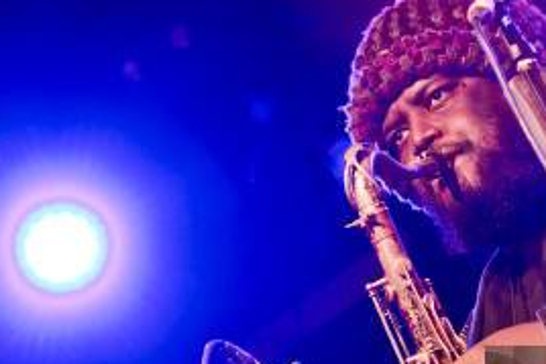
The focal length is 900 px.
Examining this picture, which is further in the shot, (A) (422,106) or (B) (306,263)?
(B) (306,263)

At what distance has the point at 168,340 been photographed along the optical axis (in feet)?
17.2

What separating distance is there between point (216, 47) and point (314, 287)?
1539mm

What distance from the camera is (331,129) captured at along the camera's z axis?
5.38m

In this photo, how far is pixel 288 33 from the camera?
5.42 meters

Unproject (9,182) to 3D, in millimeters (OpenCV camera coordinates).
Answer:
(-1520, 11, 5441)

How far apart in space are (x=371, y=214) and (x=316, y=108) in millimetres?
1358

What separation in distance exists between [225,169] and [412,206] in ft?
5.30

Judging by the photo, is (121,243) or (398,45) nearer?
(398,45)

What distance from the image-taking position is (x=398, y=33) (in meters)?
4.28

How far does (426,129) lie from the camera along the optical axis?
3.89 metres

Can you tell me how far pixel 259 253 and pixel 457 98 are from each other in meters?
1.79

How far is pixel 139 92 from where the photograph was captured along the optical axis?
5.44m

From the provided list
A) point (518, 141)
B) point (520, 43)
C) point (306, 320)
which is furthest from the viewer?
point (306, 320)

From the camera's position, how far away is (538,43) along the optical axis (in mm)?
4145

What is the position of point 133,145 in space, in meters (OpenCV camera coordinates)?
(-0.81, -0.21, 5.47)

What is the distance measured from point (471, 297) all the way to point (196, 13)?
2.30 meters

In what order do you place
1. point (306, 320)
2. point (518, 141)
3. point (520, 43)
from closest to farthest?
point (520, 43)
point (518, 141)
point (306, 320)

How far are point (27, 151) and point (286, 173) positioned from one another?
4.92 ft

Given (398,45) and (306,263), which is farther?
(306,263)

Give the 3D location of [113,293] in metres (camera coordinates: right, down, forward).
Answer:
(-0.93, 0.66, 5.32)

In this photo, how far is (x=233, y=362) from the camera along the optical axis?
2.92 metres

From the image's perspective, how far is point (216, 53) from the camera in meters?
5.45
